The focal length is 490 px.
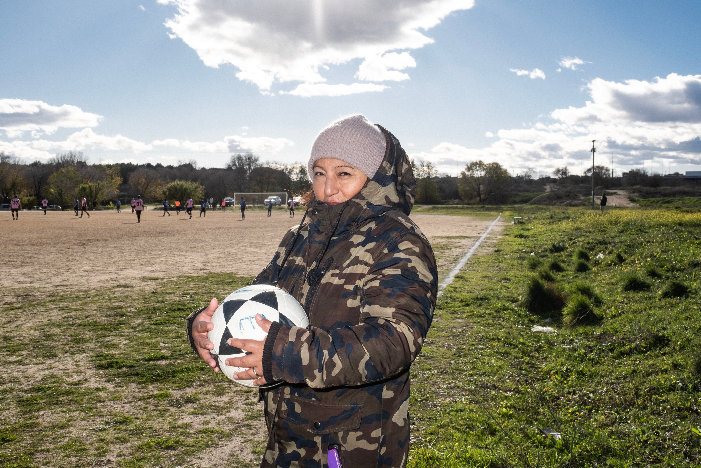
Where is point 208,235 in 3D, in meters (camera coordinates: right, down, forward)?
(-7.32, 0.10, 25.09)

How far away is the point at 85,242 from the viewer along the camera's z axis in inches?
811

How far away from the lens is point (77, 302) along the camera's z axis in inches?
359

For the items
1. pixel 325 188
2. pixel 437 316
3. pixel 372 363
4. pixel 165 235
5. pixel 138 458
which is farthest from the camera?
pixel 165 235

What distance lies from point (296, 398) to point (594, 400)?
411 cm

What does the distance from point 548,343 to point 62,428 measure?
5.89 metres

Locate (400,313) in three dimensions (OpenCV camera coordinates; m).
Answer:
(0.16, 0.24, 1.50)

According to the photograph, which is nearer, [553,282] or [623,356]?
[623,356]

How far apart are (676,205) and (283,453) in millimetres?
56032

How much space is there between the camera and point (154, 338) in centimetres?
691

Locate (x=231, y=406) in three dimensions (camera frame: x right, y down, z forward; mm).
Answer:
(-1196, 1734, 4887)

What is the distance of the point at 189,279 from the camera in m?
11.9

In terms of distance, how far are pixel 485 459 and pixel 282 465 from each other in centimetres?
242

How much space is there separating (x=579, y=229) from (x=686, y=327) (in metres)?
16.3

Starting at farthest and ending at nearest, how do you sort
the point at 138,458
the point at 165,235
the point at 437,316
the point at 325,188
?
1. the point at 165,235
2. the point at 437,316
3. the point at 138,458
4. the point at 325,188

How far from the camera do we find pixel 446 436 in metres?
4.22

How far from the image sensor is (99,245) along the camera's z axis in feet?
63.6

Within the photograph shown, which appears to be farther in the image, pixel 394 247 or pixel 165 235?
pixel 165 235

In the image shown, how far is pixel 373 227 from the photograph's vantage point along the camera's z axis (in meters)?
1.88

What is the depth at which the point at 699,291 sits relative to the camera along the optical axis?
26.4ft

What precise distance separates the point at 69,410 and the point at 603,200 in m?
43.8

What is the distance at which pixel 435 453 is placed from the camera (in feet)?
12.8

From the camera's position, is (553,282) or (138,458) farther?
(553,282)
